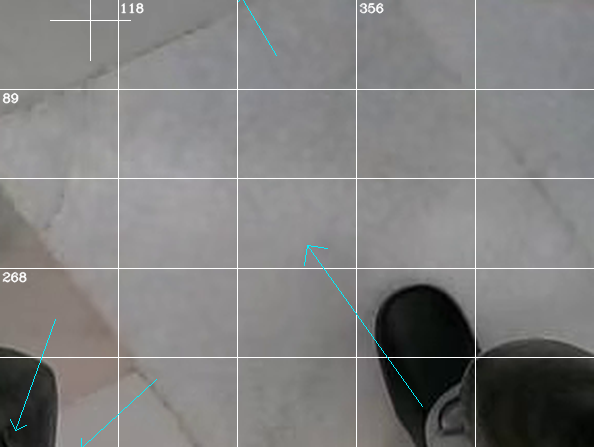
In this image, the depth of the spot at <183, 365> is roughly 636 millimeters.
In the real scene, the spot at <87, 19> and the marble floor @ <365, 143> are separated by 229 millimeters, point to point.
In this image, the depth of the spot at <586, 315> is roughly 631 millimeters.
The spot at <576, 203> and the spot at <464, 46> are 139 millimeters apart.
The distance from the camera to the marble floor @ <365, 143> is 639 millimeters.
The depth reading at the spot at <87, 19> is 644 millimeters.
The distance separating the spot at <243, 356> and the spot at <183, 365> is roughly 47 millimeters.
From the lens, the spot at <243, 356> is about 635 millimeters away.
